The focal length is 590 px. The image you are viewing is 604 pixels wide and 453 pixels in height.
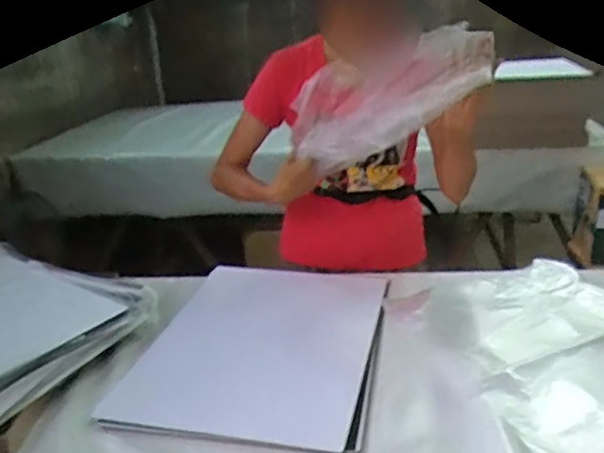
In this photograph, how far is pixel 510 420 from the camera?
2.645 feet

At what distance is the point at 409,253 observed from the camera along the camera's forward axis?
131.0cm

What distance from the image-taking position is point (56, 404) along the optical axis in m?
0.867

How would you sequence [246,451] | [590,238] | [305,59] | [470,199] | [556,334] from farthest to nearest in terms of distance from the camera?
1. [470,199]
2. [590,238]
3. [305,59]
4. [556,334]
5. [246,451]

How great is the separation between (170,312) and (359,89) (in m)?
0.574

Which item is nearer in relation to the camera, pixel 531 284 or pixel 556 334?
pixel 556 334

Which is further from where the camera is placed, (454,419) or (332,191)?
(332,191)

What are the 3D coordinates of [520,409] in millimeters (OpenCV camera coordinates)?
(306, 257, 823)

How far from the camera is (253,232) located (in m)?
2.605

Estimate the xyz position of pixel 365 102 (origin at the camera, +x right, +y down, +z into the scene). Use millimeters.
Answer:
(111, -216, 1023)

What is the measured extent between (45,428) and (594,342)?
34.07 inches

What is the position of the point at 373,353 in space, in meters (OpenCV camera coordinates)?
(0.118, 0.209, 0.969)

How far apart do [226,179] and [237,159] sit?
5.8 centimetres

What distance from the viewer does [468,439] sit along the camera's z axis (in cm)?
79.0

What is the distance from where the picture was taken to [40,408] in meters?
0.849

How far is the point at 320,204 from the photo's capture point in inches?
49.34

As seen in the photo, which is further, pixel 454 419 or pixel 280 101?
pixel 280 101

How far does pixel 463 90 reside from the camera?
934 mm

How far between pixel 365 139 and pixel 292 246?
1.155ft

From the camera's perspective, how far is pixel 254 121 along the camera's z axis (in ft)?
3.957

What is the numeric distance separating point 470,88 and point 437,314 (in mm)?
412

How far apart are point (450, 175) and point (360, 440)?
0.543m

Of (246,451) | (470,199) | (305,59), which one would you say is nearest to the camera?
(246,451)
